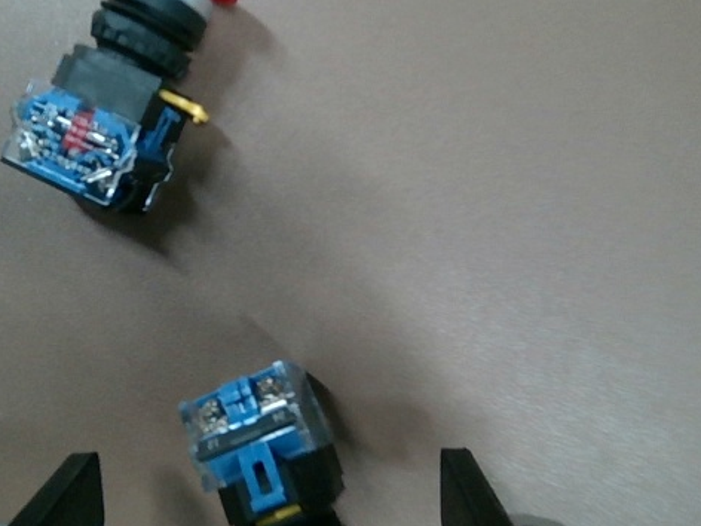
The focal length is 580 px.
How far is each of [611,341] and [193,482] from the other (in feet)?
0.427

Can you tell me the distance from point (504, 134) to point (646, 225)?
49 millimetres

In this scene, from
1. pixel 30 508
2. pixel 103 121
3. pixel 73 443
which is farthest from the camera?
pixel 73 443

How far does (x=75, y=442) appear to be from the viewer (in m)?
0.171

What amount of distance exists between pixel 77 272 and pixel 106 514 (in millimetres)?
74

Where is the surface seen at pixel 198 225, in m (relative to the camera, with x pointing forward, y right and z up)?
(0.173, -0.047, 0.012)

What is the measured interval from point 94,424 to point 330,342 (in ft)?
0.252

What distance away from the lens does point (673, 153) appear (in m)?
0.174

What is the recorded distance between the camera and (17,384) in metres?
0.171

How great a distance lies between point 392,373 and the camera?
172mm

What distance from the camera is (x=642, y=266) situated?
0.173 meters

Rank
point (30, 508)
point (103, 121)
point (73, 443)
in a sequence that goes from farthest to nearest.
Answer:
point (73, 443) > point (103, 121) > point (30, 508)

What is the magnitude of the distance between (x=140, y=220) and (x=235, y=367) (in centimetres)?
5.4

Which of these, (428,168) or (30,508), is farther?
(428,168)

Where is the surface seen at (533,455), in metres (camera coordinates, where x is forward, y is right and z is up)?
(0.172, 0.053, -0.056)

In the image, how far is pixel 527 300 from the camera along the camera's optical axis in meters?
0.173

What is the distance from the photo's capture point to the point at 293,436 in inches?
5.50

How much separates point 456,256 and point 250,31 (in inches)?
3.69

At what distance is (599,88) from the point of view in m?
0.174

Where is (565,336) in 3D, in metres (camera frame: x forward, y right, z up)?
(0.173, 0.062, -0.021)

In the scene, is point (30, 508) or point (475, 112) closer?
point (30, 508)

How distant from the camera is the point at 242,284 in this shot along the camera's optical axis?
0.567ft
